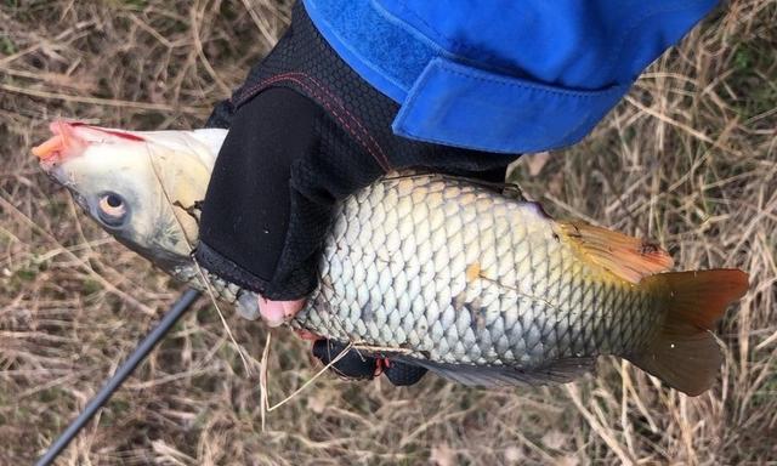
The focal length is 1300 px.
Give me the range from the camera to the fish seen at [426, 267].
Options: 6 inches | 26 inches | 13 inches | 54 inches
26 inches
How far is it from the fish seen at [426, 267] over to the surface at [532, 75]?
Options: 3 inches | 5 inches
5 inches
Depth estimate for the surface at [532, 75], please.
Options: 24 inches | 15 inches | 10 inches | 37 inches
24 inches
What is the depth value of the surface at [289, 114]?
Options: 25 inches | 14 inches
25 inches
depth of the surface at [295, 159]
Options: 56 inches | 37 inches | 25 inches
25 inches
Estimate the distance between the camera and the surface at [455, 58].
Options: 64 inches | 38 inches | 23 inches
23 inches
